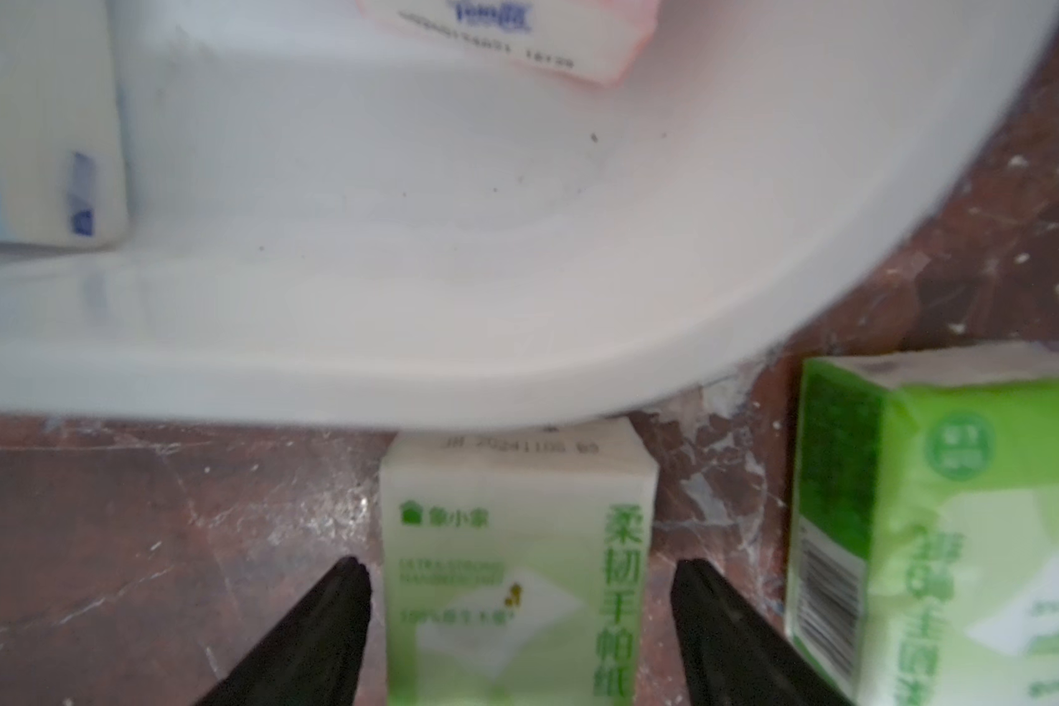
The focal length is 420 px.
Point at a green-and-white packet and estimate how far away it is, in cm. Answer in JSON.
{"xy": [505, 535], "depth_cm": 7.8}
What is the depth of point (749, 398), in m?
0.107
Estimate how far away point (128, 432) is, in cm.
10.3
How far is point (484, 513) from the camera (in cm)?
7.8
